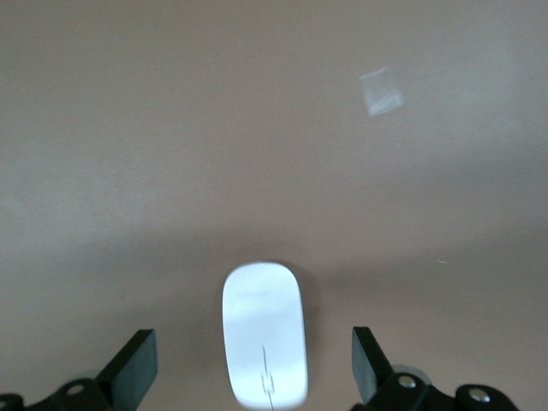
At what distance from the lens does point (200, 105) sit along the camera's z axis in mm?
245

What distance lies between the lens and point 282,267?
250 millimetres

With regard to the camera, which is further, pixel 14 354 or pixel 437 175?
pixel 14 354

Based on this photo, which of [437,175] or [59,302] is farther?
[59,302]

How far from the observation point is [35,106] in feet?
0.823

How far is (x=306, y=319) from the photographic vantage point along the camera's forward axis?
25.8 centimetres

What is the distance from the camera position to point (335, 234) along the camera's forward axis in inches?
9.85

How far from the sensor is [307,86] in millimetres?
240

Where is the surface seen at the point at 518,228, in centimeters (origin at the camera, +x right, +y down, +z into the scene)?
(17.9, 1.4, 24.3)

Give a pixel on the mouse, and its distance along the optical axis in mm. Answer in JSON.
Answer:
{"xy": [264, 334], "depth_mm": 253}

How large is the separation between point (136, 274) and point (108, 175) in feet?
0.261

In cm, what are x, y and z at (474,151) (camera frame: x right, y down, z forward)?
(14.4, -4.2, 23.9)

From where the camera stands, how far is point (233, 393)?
10.51 inches

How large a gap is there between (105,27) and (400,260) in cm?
27.9

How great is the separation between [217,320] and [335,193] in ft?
0.444

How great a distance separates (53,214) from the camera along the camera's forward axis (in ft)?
0.850

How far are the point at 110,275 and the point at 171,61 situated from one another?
0.171 meters
